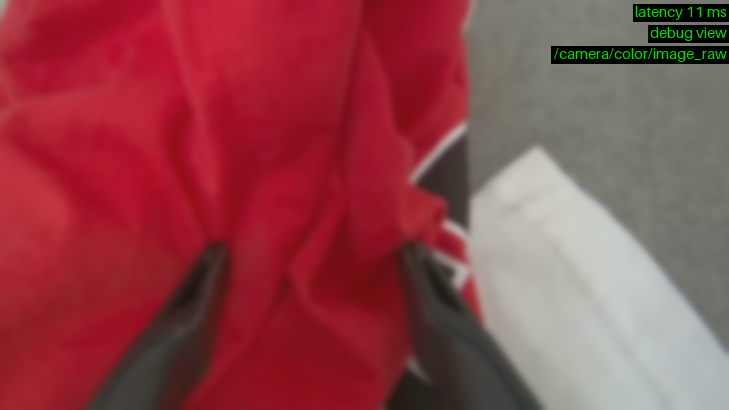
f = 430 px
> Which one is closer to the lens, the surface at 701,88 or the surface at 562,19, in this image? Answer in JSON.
{"result": "surface at 701,88"}
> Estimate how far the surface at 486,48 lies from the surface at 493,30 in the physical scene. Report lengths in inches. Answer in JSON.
{"result_in": 0.3}
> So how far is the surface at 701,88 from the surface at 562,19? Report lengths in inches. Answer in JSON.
{"result_in": 1.8}
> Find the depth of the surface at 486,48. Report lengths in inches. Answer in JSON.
{"result_in": 5.9}
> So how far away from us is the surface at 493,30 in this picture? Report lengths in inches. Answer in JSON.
{"result_in": 6.0}
